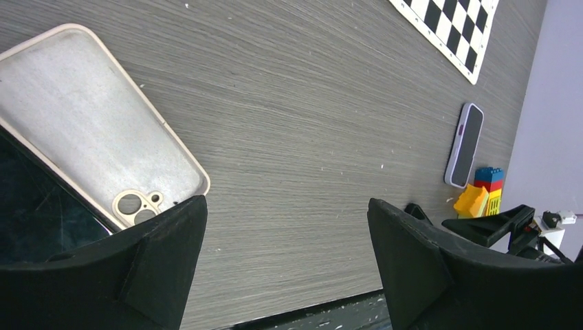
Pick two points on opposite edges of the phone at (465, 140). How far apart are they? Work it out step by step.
Physical span: about 15.4 cm
Endpoints: (454, 185), (475, 104)
Span in pixels = sqrt((475 - 454)^2 + (185 - 104)^2) = 84 px
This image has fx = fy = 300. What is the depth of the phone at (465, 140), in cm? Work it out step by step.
Distance from the camera = focal length * physical span / span in pixels = 300 * 15.4 / 84 = 55.0 cm
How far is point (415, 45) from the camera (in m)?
0.419
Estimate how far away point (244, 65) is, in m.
0.269
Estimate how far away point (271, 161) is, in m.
0.303
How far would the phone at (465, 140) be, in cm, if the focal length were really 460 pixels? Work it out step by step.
Distance from the camera = focal length * physical span / span in pixels = 460 * 15.4 / 84 = 84.3 cm
